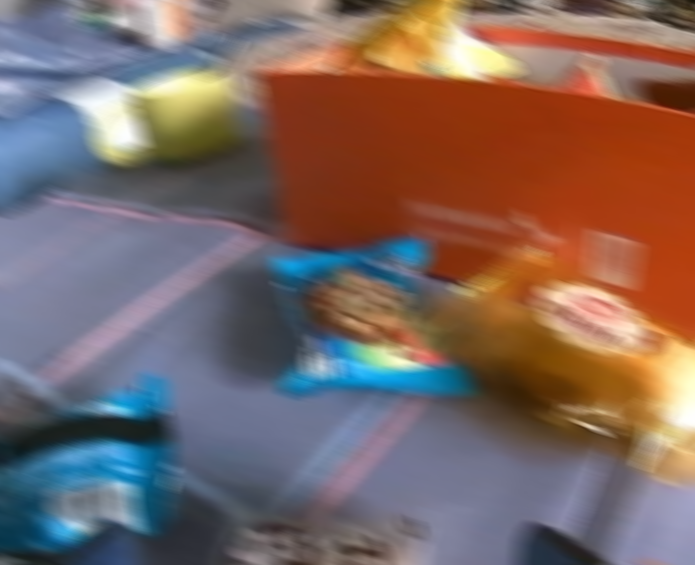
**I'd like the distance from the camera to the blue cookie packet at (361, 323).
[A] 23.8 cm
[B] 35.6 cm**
A

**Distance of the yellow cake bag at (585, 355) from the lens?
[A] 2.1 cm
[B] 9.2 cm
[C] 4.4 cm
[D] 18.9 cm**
D

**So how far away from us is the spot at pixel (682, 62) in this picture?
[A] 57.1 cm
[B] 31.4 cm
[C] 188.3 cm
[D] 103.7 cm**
B

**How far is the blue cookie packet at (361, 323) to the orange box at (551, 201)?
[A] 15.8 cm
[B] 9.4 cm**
B

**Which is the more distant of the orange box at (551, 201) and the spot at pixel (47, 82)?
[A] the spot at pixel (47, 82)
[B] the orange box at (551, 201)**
A

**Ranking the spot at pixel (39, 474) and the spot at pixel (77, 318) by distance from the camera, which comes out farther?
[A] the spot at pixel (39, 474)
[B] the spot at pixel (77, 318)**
B

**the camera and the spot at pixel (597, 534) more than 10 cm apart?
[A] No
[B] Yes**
B

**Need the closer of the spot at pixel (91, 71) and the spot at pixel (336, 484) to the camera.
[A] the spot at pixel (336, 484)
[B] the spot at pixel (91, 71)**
A

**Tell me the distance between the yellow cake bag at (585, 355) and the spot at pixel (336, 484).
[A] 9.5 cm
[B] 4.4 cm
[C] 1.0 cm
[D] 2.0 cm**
A

